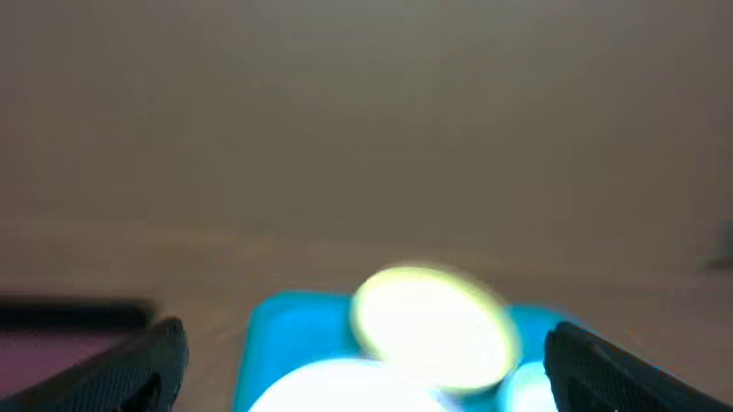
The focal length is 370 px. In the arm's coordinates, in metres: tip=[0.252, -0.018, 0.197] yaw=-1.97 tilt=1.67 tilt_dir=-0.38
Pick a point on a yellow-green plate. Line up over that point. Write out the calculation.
Yellow-green plate: pixel (430, 324)
Going straight down, the gripper lands: below the picture
Offset right in the picture ≈ 0.116 m
Offset up in the picture ≈ 0.297 m
Picture right, in the arm's axes = (cos(yaw), sin(yaw)) = (cos(-1.97), sin(-1.97)) = (-0.389, -0.921)
Picture up, in the arm's axes = (-sin(yaw), cos(yaw)) = (0.921, -0.389)
Move = offset right · picture right + offset up · picture up = 0.116 · (-0.389, -0.921) + 0.297 · (0.921, -0.389) = (0.228, -0.222) m
Target = tip + move = (0.252, -0.018) + (0.228, -0.222) = (0.480, -0.240) m
Distance to move = √(0.228² + (-0.222)²) = 0.318 m
Lined up already (within 0.02 m)? 0.318 ≥ 0.02, so no
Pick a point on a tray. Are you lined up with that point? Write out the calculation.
Tray: pixel (292, 333)
Going straight down, the gripper lands: below the picture
Offset right in the picture ≈ -0.043 m
Offset up in the picture ≈ 0.253 m
Picture right, in the arm's axes = (cos(yaw), sin(yaw)) = (cos(-1.97), sin(-1.97)) = (-0.389, -0.921)
Picture up, in the arm's axes = (-sin(yaw), cos(yaw)) = (0.921, -0.389)
Move = offset right · picture right + offset up · picture up = -0.043 · (-0.389, -0.921) + 0.253 · (0.921, -0.389) = (0.250, -0.059) m
Target = tip + move = (0.252, -0.018) + (0.250, -0.059) = (0.502, -0.077) m
Distance to move = √(0.250² + (-0.059)²) = 0.257 m
Lined up (within 0.02 m)? 0.257 ≥ 0.02, so no
